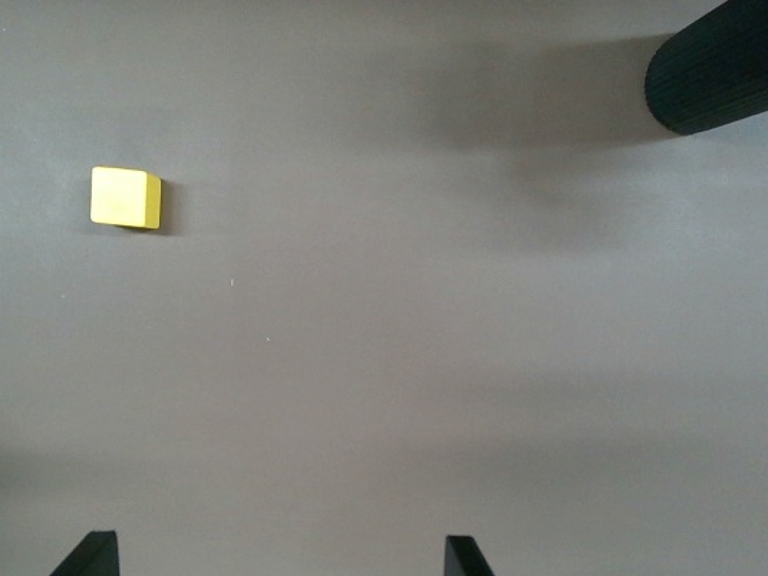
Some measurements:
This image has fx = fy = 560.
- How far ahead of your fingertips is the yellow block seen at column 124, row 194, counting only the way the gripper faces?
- 35.5 centimeters
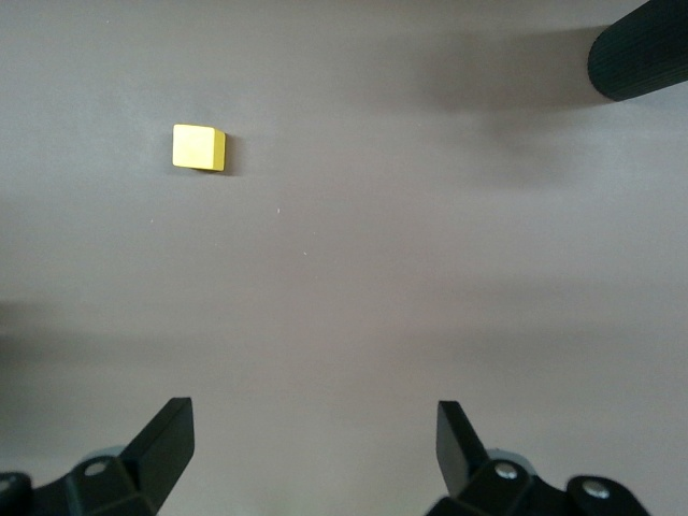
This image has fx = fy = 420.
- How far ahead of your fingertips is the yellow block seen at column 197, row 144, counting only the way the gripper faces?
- 35.4 centimeters
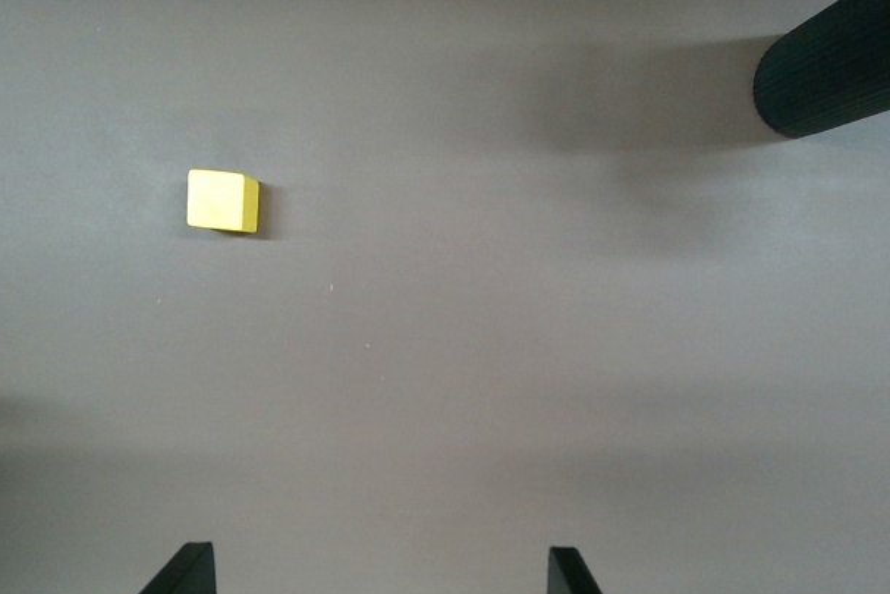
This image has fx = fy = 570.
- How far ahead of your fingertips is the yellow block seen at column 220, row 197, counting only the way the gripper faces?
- 35.5 centimeters
